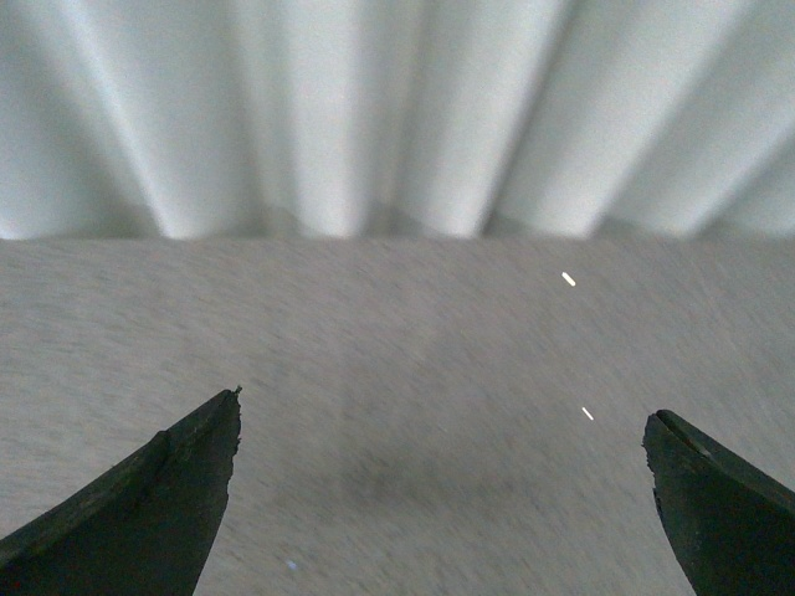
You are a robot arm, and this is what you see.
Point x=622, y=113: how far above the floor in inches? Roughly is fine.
7

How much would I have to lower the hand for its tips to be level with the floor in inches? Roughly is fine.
11

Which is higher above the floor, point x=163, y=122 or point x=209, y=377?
point x=163, y=122

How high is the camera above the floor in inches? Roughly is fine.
14

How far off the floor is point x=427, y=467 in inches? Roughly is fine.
0

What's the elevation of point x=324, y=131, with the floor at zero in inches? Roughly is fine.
5

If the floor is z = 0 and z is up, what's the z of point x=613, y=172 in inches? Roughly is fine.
4

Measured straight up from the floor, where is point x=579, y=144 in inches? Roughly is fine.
5

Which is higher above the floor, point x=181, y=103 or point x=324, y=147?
point x=181, y=103

